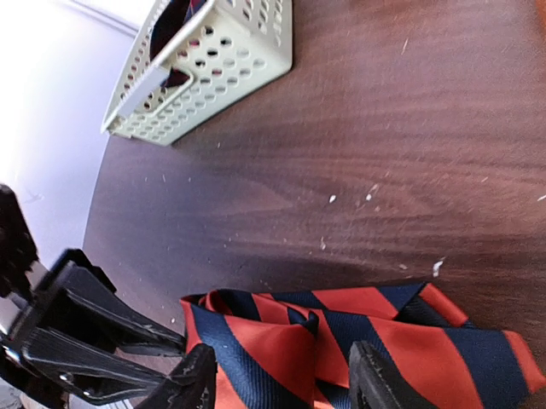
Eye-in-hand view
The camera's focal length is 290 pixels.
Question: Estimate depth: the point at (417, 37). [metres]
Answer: The depth is 0.14 m.

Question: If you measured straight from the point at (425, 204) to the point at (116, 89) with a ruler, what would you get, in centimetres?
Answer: roughly 33 cm

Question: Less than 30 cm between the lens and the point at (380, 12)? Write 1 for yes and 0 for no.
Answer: 1

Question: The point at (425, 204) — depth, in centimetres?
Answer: Maybe 12 cm.

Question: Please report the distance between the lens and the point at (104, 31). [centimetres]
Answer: Approximately 61 cm.

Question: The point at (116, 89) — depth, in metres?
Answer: 0.28 m or so.

